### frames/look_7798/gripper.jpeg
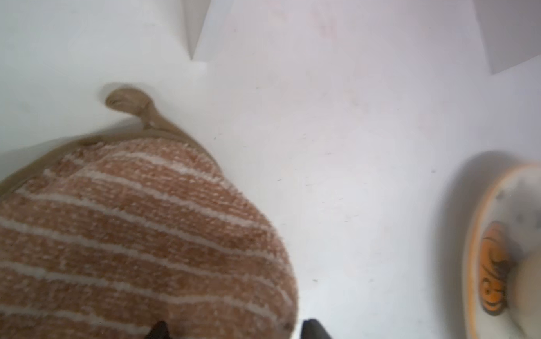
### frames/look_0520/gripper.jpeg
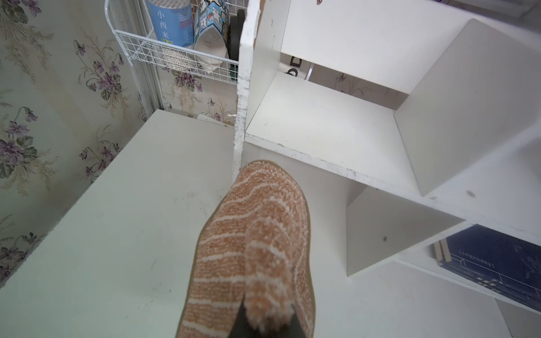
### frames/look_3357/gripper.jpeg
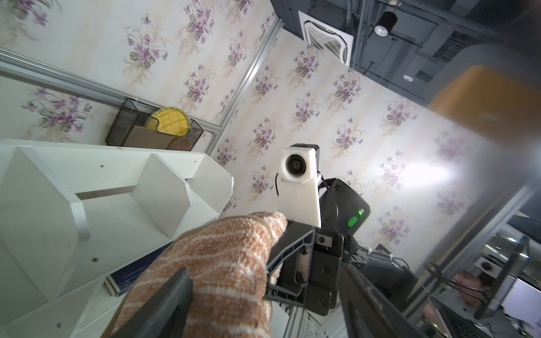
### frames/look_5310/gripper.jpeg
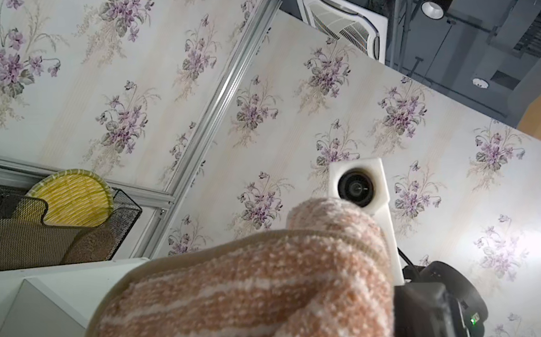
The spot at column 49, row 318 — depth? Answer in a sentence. I'd estimate 0.322 metres.
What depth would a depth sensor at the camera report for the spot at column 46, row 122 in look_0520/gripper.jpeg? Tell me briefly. Estimated at 0.331 metres.
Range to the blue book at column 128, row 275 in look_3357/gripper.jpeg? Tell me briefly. Somewhere near 0.364 metres.
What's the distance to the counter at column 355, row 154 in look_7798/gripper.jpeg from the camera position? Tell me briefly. Approximately 0.210 metres.
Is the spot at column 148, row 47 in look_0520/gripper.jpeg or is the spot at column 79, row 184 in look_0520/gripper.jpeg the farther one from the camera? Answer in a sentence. The spot at column 79, row 184 in look_0520/gripper.jpeg is farther.
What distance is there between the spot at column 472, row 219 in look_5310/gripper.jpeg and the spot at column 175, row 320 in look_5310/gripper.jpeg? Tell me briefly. About 0.834 metres, straight-line.
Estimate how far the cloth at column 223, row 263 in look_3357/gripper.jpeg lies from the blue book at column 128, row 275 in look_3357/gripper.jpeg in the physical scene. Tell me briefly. Around 0.387 metres, point to point.
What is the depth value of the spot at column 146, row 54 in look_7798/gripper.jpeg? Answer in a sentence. It's 0.152 metres away.
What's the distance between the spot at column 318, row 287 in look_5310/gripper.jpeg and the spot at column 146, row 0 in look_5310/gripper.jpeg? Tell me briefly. Around 0.674 metres, point to point.
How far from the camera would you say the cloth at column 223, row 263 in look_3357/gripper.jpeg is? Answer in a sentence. I'd say 0.101 metres.
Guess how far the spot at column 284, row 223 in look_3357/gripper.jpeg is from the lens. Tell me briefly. Approximately 0.172 metres.
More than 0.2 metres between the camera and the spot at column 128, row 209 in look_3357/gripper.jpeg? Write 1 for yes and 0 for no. 1
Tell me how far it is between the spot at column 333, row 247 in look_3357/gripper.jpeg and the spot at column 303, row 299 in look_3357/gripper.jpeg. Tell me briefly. Looks like 0.052 metres.
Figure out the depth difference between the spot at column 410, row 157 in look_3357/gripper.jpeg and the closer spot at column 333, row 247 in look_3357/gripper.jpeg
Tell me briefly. 0.567 metres, approximately.
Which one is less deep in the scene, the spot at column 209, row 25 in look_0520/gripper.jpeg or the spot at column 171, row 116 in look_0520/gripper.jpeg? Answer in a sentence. The spot at column 209, row 25 in look_0520/gripper.jpeg is the nearer one.
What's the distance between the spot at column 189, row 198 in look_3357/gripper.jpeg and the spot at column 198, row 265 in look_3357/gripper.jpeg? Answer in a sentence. That's roughly 0.276 metres.
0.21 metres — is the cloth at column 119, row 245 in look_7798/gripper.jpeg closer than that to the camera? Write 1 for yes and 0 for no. 1
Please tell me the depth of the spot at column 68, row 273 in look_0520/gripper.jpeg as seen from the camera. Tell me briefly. Around 0.297 metres.
